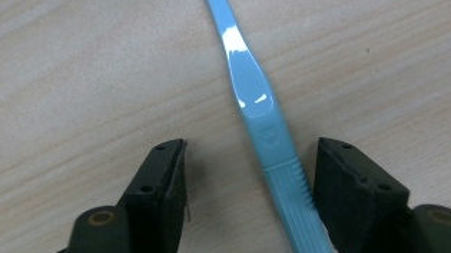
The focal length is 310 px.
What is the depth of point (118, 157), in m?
0.11
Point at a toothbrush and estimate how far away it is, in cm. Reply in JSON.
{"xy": [258, 106], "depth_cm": 10.2}
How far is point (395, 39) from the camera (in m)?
0.10
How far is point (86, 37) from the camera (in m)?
0.10
